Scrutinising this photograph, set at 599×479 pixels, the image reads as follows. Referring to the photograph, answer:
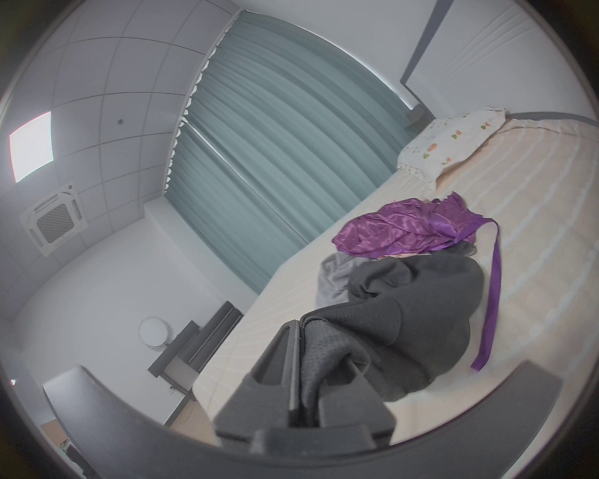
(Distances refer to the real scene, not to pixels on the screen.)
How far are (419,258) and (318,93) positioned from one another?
63.21 inches

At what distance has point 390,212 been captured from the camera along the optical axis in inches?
16.05

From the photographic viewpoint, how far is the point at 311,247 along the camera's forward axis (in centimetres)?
137.3

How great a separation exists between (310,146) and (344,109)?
455 mm

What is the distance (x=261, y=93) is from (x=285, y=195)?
1133 millimetres

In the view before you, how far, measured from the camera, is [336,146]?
134.1cm

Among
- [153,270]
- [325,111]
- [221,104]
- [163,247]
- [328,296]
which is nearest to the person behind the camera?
[328,296]

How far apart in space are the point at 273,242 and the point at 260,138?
1.26 meters

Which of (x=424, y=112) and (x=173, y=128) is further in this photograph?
(x=173, y=128)

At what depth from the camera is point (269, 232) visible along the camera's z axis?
206.4 cm

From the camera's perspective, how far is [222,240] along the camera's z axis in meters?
2.50

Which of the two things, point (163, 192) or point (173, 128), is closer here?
point (173, 128)

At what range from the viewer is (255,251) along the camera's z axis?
2328 millimetres

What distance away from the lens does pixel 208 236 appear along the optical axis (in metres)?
2.59

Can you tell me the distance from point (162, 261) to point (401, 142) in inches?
147.79

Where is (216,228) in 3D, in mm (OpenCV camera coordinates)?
(-1308, -186, 2409)

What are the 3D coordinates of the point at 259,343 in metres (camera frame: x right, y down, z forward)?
(-0.177, 0.456, 0.632)

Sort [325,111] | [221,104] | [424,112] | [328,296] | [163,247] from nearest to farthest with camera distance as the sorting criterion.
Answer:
[328,296]
[424,112]
[325,111]
[221,104]
[163,247]

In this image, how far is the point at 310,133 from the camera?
1.35 metres

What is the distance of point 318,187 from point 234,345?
1.51 m

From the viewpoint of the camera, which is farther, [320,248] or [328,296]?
[320,248]

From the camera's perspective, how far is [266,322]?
0.77 meters

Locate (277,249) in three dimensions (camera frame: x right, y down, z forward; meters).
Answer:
(-0.294, 0.132, 2.161)
